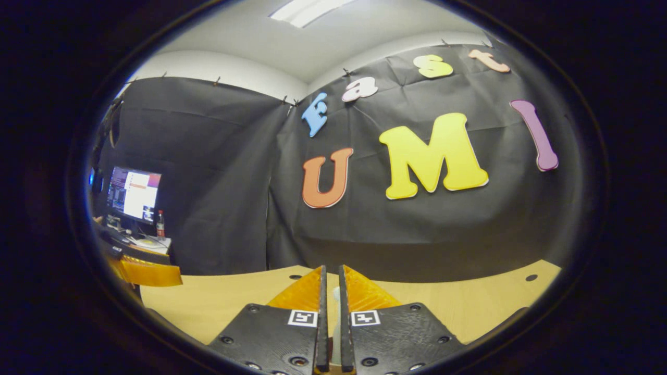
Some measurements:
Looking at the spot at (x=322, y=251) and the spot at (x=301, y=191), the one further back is the spot at (x=301, y=191).
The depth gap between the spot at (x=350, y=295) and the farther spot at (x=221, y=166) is 0.81 m.
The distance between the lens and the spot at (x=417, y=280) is 0.43 m.
